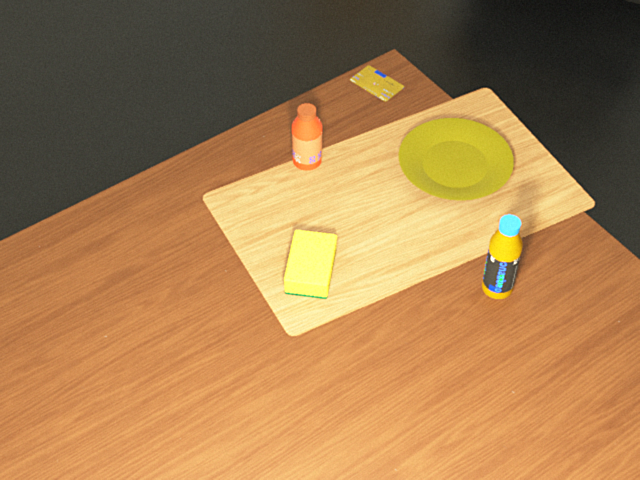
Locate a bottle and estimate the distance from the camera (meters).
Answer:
(503, 258), 1.641 meters

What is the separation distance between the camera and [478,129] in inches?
75.91

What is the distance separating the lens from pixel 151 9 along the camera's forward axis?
136.34 inches

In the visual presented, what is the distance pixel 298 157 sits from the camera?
1.87 m

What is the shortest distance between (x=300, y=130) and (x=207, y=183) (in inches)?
7.14

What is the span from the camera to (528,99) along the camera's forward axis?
126.32 inches

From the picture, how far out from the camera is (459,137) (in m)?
1.93

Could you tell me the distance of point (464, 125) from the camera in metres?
1.93

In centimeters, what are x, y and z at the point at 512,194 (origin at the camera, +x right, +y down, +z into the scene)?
(31.6, -7.5, 185.2)

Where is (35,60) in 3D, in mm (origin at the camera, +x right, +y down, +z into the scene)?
(-834, -526, 3310)

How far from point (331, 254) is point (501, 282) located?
0.26 metres

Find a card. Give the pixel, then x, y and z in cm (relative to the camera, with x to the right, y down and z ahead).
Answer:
(377,83), at (10.3, -28.1, 202.5)

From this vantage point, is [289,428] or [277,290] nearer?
[289,428]

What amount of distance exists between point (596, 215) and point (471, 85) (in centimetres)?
57.1

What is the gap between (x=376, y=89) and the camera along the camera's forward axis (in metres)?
2.02

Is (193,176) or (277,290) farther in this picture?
(193,176)

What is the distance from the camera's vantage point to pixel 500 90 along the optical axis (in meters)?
3.23

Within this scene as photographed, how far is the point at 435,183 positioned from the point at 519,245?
10.40 inches

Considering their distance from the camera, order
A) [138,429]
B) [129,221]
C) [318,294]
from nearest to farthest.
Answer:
[138,429]
[318,294]
[129,221]
